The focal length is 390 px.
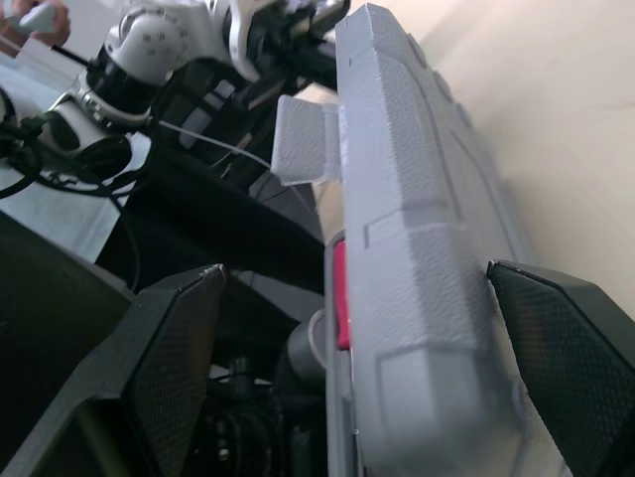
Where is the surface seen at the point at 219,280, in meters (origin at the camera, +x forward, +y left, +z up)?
(0.096, 0.025, -0.010)

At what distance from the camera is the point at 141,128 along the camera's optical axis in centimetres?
37.1

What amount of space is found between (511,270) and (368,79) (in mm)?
88

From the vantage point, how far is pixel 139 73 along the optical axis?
0.324 metres

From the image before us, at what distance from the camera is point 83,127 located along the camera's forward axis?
1.100 ft

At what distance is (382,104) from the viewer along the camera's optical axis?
0.408 ft

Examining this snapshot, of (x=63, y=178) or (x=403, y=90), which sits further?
(x=63, y=178)

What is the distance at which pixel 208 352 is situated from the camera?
89 mm

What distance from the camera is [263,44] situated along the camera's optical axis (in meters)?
0.275

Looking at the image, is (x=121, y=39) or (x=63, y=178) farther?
(x=63, y=178)

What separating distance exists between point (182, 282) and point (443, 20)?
1.295 feet

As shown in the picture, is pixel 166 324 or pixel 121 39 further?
pixel 121 39

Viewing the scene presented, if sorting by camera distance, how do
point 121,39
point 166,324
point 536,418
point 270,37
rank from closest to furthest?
point 166,324 < point 536,418 < point 270,37 < point 121,39

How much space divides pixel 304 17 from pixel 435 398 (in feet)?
0.904

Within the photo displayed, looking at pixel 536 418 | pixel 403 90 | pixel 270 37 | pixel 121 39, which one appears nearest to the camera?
pixel 536 418

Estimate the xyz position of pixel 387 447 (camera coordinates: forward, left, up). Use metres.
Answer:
(0.077, -0.013, -0.041)

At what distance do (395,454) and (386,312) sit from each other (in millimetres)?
28

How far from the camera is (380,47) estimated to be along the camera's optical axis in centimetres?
14.8

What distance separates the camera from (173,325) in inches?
2.70

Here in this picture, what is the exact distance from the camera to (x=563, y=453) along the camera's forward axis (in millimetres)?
71

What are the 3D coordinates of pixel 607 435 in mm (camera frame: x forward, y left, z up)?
(60, -44, -30)

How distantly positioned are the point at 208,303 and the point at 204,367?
0.55 inches
